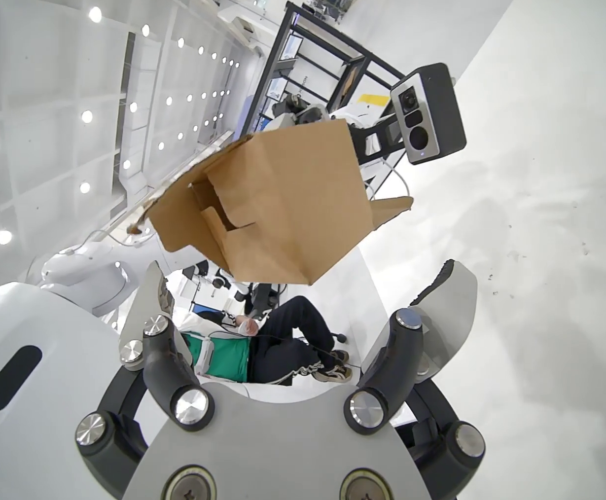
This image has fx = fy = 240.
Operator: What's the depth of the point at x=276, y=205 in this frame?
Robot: approx. 116 millimetres
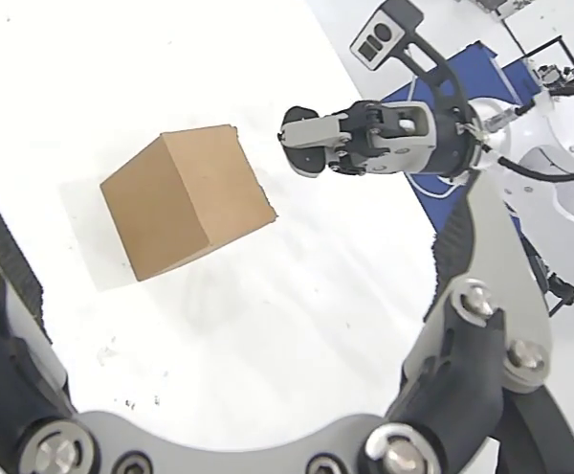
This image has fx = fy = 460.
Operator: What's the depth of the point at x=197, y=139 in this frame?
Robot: approx. 317 millimetres
